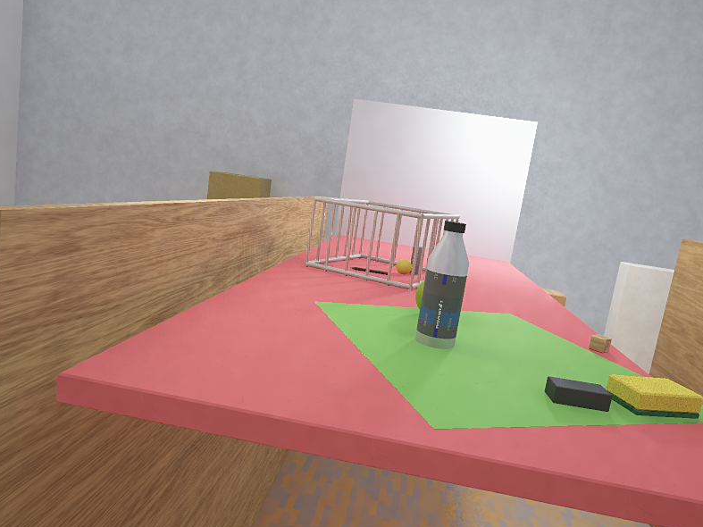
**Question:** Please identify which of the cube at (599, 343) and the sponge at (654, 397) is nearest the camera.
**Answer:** Looks like the sponge.

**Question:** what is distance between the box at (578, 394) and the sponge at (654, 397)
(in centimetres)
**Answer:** I'd say 8.7 cm.

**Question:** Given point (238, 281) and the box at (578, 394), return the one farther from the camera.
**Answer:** Point (238, 281) lies farther out.

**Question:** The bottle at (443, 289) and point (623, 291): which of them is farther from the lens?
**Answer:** I think point (623, 291).

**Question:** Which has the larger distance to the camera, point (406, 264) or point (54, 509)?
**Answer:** Point (406, 264) is the more distant one.

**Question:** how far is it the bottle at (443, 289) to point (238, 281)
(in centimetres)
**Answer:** Around 55.5 cm.

